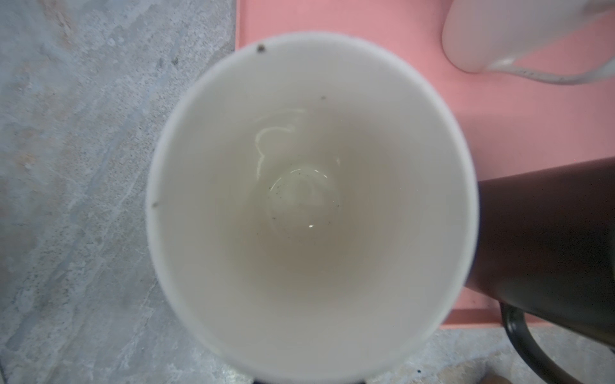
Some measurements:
<question>quick check: the surface at (212,370) or the surface at (517,206) closer to cam?
a. the surface at (517,206)
b. the surface at (212,370)</question>
<answer>a</answer>
<question>Distance from the surface at (517,206) to the surface at (159,370)?
a. 433 millimetres
b. 249 millimetres
c. 143 millimetres
d. 82 millimetres</question>
<answer>b</answer>
<question>Camera-to-surface at (109,287) range?
a. 159 millimetres
b. 80 millimetres</question>
<answer>a</answer>
<question>Checking: how far is the surface at (187,47) from my camera right now?
a. 176 millimetres
b. 125 millimetres</question>
<answer>a</answer>
<question>What's the camera's distance to the surface at (135,102)?
a. 42 millimetres
b. 85 millimetres
c. 21 millimetres
d. 170 millimetres</question>
<answer>d</answer>
<question>At what distance from the camera does the surface at (445,47) appear?
a. 323 millimetres
b. 100 millimetres
c. 179 millimetres</question>
<answer>c</answer>
<question>Depth reading at the surface at (159,370)?
a. 157 millimetres
b. 87 millimetres
c. 519 millimetres
d. 286 millimetres</question>
<answer>a</answer>
